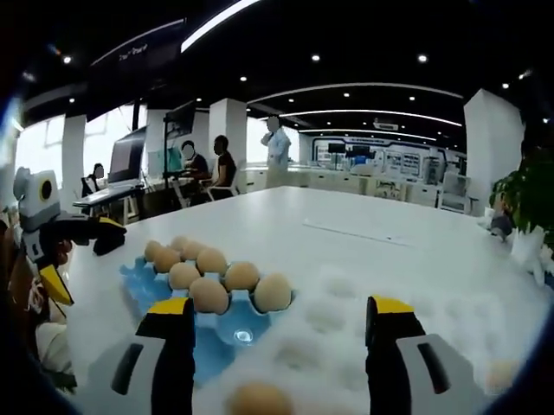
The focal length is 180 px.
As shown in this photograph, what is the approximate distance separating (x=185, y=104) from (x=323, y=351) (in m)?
2.054

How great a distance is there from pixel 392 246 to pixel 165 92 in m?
4.895

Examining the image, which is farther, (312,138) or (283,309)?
(312,138)

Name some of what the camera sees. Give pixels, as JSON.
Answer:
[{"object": "loose egg", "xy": [257, 401]}]

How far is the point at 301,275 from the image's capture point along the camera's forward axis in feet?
0.911

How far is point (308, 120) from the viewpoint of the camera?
5.884 m

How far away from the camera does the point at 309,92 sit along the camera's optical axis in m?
4.002

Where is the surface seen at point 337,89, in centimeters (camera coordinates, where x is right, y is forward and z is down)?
(140.8, 357.6, -309.6)

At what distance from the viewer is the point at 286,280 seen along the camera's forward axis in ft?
0.603

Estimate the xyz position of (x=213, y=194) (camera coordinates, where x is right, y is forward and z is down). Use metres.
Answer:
(-0.810, 2.113, -0.241)

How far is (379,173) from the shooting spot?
269.5cm

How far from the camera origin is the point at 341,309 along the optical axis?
16.2 cm

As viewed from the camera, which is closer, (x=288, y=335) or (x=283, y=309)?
(x=288, y=335)

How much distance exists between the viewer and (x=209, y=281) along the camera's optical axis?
0.537ft

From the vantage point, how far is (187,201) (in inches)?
82.53

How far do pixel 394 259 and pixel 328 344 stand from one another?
0.857ft

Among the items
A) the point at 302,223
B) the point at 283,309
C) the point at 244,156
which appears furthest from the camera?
the point at 244,156

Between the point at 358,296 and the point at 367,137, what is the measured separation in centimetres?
715.5
